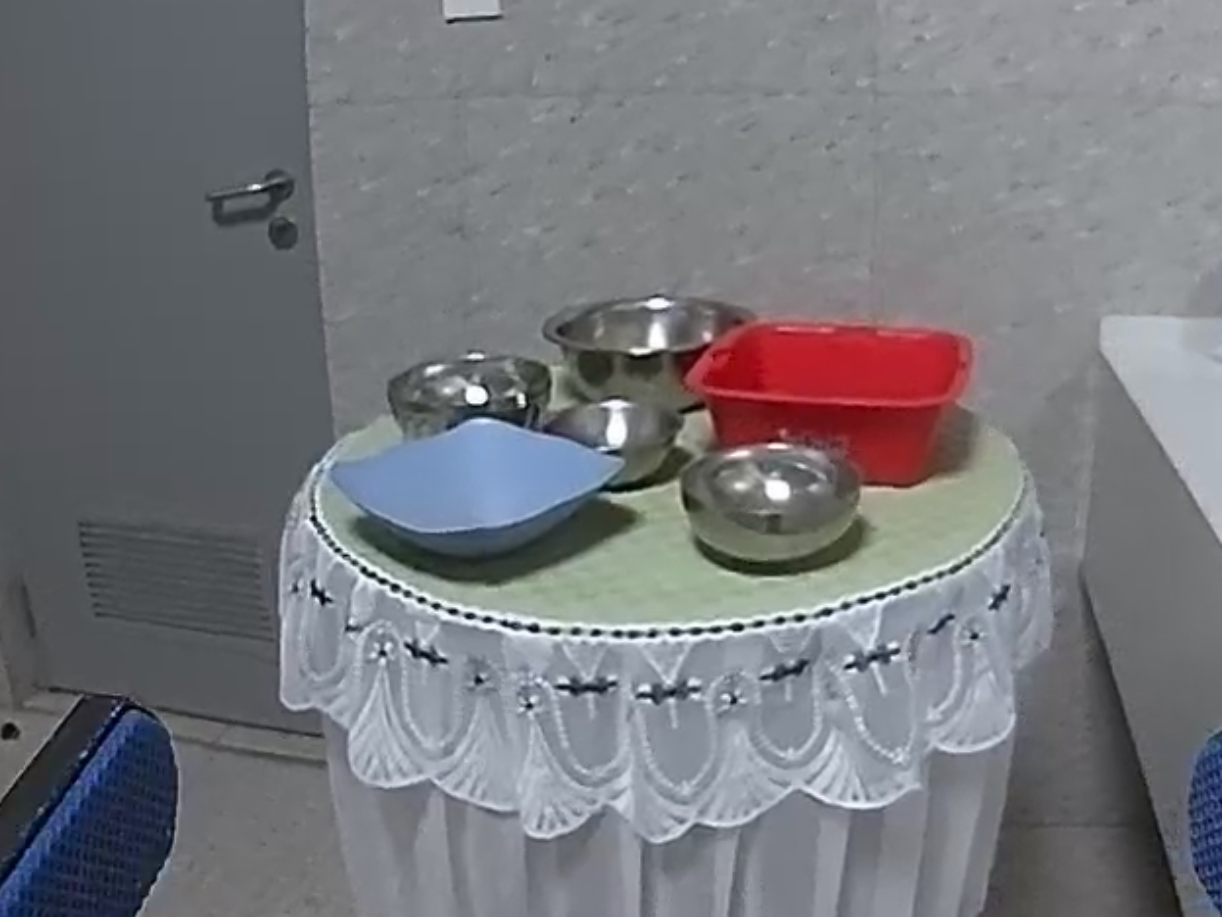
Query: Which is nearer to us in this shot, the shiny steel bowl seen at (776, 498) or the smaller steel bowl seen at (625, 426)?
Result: It looks like the shiny steel bowl is nearer.
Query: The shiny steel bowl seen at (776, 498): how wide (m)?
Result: Looks like 0.115m.
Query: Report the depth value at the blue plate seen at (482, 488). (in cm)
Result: Looks like 85.9cm.
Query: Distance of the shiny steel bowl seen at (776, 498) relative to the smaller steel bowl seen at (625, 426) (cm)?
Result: About 19.9cm, straight-line.
